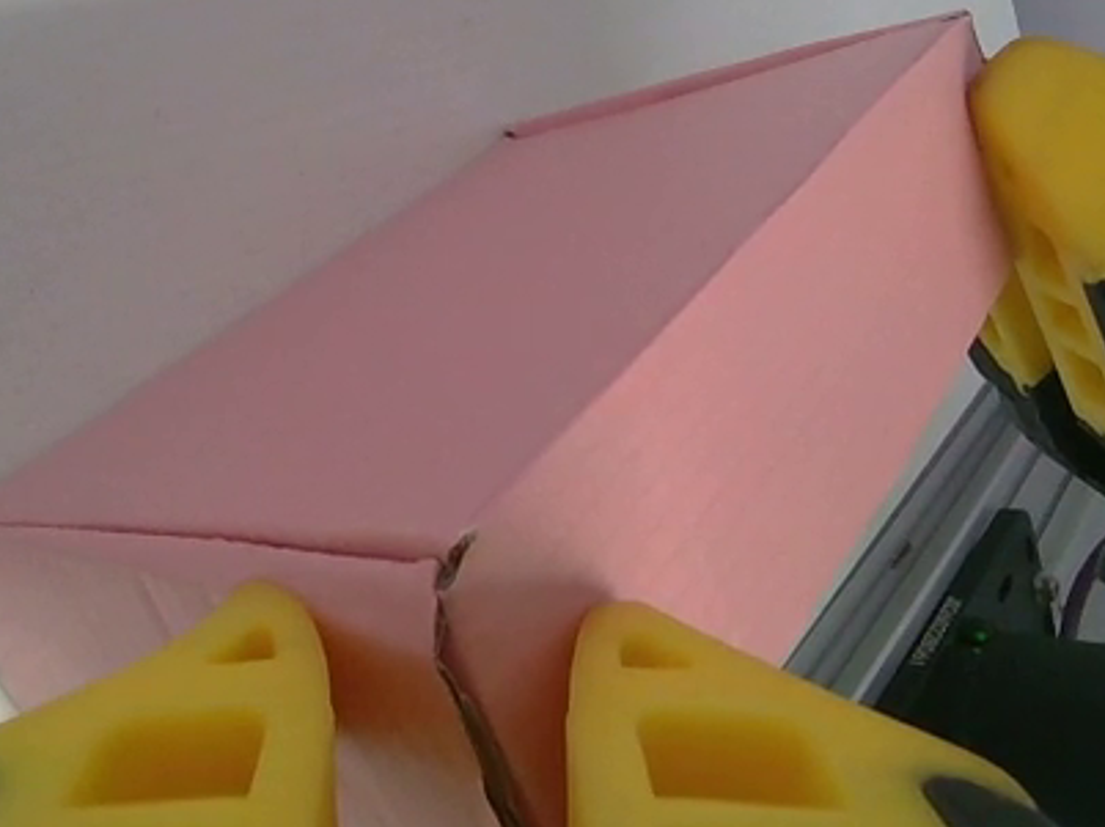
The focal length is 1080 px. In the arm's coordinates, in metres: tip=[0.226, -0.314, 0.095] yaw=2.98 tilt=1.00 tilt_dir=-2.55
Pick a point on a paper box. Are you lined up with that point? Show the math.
Paper box: pixel (644, 358)
Spot straight below the gripper: (472, 660)
Gap right in the image ≈ 0.010 m
Gap up in the image ≈ 0.026 m
Image right, in the arm's axes = (cos(yaw), sin(yaw)) = (cos(2.98), sin(2.98)) = (-0.987, 0.161)
Image up, in the arm's axes = (-sin(yaw), cos(yaw)) = (-0.161, -0.987)
Move = gap right * image right + gap up * image up = 0.010 * (-0.987, 0.161) + 0.026 * (-0.161, -0.987) = (-0.014, -0.024) m
Goal = tip + move = (0.226, -0.314) + (-0.014, -0.024) = (0.212, -0.338) m
Length of the move = sqrt((-0.014)^2 + (-0.024)^2) = 0.028 m
Lined up (within 0.02 m)? 0.028 >= 0.02, so no
